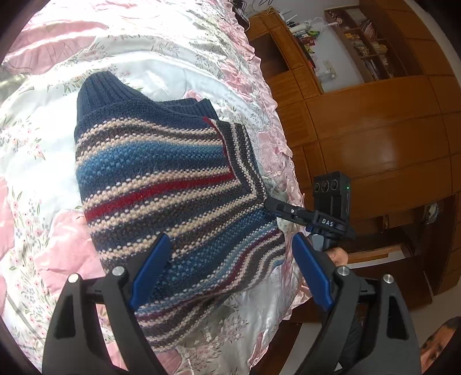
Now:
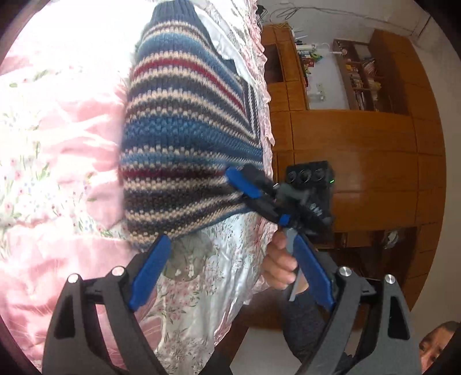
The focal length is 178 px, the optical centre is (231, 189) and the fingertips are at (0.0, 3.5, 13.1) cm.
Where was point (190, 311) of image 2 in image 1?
[214, 360]
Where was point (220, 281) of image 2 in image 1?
[245, 327]
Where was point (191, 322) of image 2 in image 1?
[217, 366]
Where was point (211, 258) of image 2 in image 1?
[230, 316]
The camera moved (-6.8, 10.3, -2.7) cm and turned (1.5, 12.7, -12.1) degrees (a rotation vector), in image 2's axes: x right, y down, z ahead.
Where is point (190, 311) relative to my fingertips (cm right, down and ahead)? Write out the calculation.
Same point in image 1: (214, 360)
Lens distortion: too large to triangulate
Depth: about 18.4 cm
Right of the camera: about -5.3 cm
Down from the camera: about 15.5 cm
From the fingertips = (right, down, depth) - fingertips = (-5.3, 15.5, 18.4) - (0.0, 3.5, 13.1) = (-5.3, 12.0, 5.3) cm
Between the fingers? no
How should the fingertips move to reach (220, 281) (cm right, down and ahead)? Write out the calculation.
Same point in image 1: (245, 327)
Lens distortion: too large to triangulate
Depth: about 27.1 cm
Right of the camera: about -1.8 cm
Down from the camera: about 15.5 cm
From the fingertips = (right, down, depth) - fingertips = (-1.8, 15.5, 27.1) - (0.0, 3.5, 13.1) = (-1.8, 12.0, 14.0) cm
Between the fingers? no
